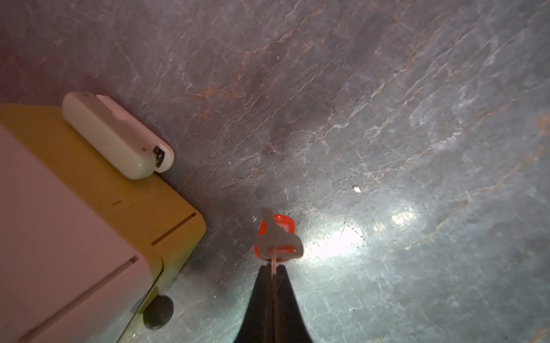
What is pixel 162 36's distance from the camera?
0.18 meters

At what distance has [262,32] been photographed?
163 mm

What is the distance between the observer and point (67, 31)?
8.22 inches

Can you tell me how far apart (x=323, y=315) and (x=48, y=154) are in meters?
0.29

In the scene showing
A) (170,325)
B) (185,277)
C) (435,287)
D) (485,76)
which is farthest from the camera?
(170,325)

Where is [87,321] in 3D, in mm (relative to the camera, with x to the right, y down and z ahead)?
(-99, 77, 103)

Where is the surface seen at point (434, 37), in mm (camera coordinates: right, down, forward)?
(116, -86, 137)

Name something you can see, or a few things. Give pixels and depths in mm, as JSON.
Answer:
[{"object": "tabletop", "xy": [387, 118], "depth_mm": 154}]

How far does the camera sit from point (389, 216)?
0.17 meters

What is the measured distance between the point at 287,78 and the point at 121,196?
0.17 metres

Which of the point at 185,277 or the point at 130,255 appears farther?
the point at 185,277

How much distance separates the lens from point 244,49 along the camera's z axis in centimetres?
16.9

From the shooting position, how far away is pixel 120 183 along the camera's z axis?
0.577 feet

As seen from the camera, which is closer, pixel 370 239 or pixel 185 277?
pixel 370 239

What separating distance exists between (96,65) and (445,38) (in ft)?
1.05

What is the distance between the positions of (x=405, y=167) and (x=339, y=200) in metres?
0.06

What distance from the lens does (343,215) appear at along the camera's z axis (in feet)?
0.58

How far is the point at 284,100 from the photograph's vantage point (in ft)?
0.56
